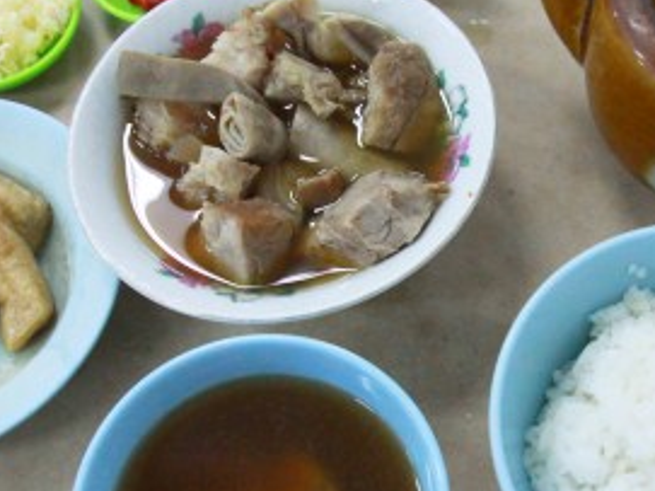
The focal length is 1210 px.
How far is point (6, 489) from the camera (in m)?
0.403
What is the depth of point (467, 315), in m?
0.429
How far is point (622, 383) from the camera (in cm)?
35.6
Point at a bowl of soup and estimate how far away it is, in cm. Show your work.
Pixel: (281, 146)
Opposite edges: (73, 194), (489, 88)
Size in the image = √((489 − 73)² + (194 − 88)²) = 429 px
Real size ≈ 15.1 cm
Distance = focal length × real size / size in the image = 1210 × 15.1 / 429 = 42.6 cm
